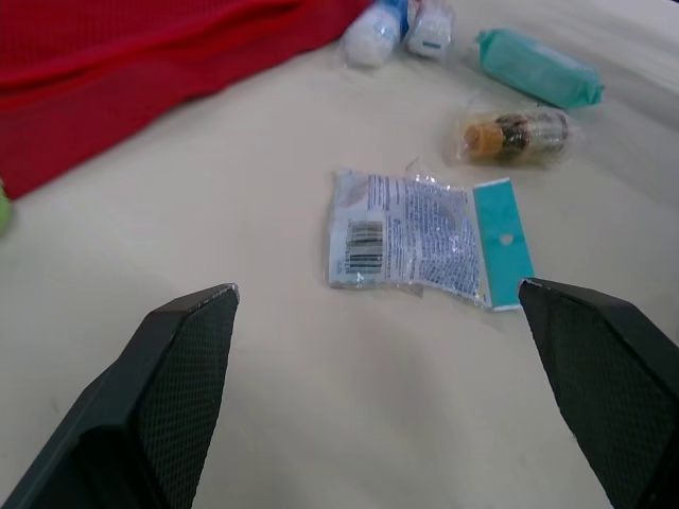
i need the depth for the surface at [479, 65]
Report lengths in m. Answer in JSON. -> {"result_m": 0.31}
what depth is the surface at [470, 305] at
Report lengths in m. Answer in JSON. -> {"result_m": 0.17}
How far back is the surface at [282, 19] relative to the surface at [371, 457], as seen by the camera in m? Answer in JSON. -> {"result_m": 0.15}
